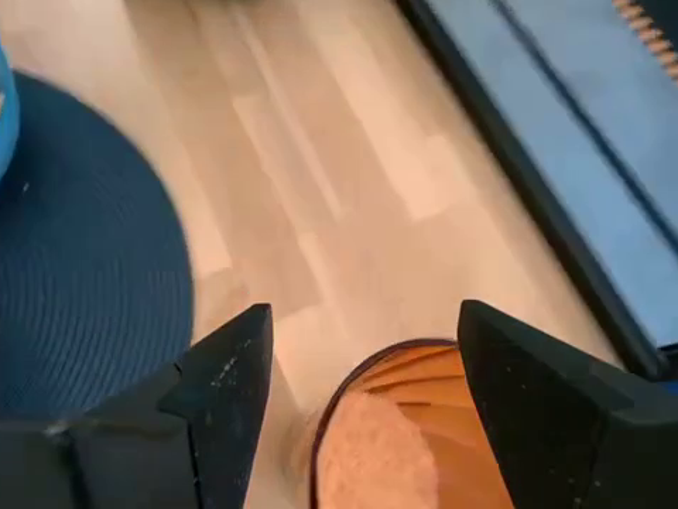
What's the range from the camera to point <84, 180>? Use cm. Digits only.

31.0

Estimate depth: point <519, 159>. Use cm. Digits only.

39.7

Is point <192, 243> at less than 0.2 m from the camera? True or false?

false

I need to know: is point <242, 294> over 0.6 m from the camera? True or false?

false

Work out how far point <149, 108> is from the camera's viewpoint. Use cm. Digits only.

34.6

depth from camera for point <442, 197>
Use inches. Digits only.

15.0

